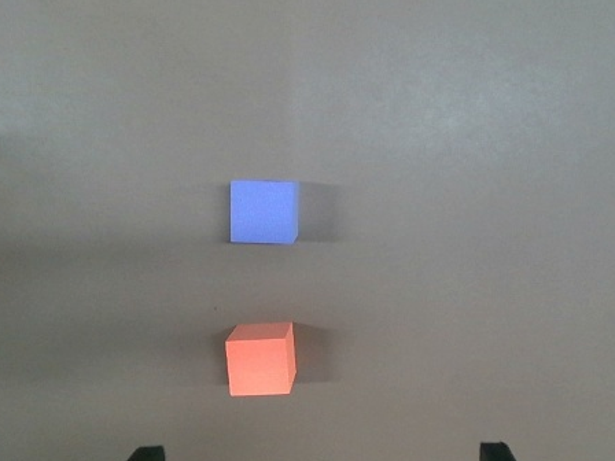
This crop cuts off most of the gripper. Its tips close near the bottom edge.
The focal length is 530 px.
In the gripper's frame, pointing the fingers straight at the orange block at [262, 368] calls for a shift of 8.3 centimeters left and 9.4 centimeters down.
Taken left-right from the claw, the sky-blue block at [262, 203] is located 7.8 centimeters left.
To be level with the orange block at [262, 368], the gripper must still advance 36.9 centimeters.
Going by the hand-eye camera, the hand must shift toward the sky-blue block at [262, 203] up.
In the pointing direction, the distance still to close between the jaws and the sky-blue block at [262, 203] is 35.7 centimeters.
